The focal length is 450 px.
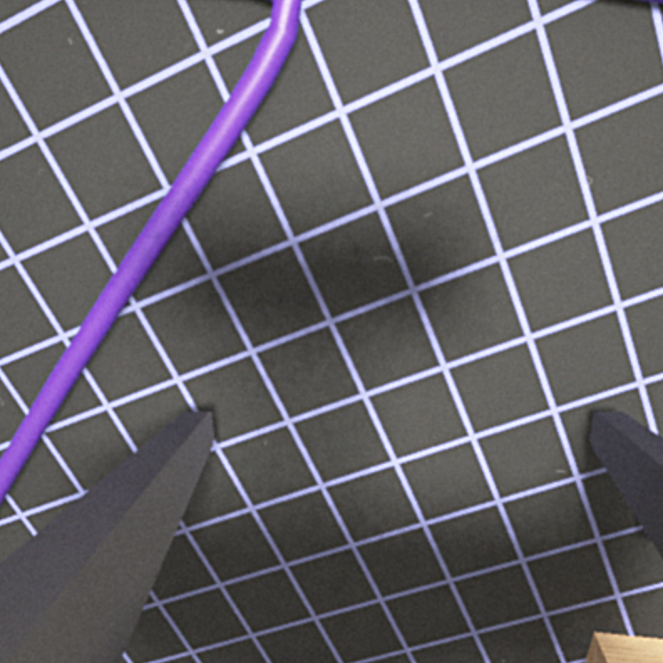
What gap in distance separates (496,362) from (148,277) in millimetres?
99

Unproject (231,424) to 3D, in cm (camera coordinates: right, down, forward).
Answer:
(-2.9, 2.7, 14.0)

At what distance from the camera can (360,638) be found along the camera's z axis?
0.552 ft

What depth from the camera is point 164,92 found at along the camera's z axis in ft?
0.345

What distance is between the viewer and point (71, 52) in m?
0.104

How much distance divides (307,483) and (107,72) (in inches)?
4.92

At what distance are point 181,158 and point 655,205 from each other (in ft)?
0.391

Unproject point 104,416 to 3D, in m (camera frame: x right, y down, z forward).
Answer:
(-0.068, 0.024, 0.143)

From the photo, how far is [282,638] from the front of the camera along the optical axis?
6.77 inches

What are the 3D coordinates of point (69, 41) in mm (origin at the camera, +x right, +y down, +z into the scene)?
(-62, -70, 103)

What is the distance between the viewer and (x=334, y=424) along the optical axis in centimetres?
13.6

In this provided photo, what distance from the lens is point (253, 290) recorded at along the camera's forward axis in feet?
0.402

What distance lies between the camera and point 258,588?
16.4cm

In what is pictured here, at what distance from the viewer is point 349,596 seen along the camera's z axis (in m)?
0.161

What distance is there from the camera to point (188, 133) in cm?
10.8

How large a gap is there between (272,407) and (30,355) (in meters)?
0.072
